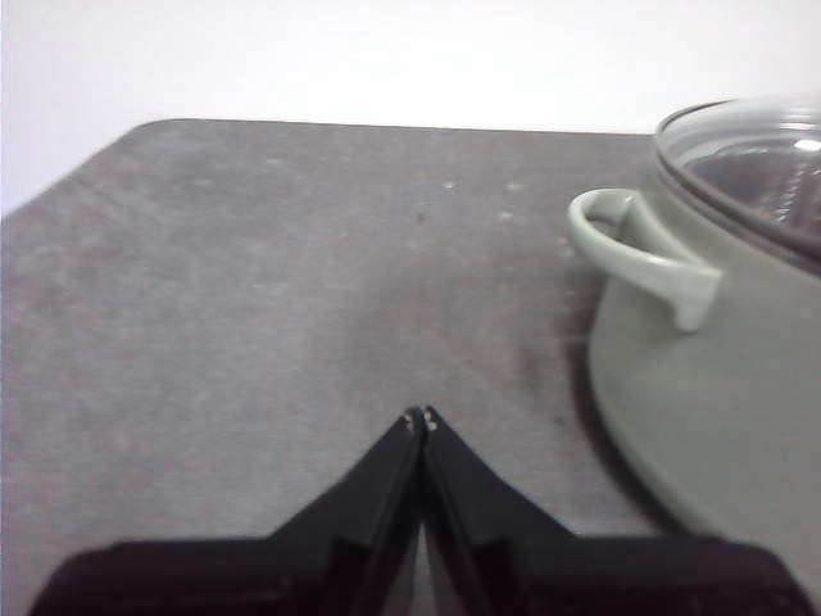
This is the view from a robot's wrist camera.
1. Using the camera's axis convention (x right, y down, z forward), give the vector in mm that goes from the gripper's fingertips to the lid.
167, -111, 172
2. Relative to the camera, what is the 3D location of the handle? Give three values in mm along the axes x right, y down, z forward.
85, -11, 194
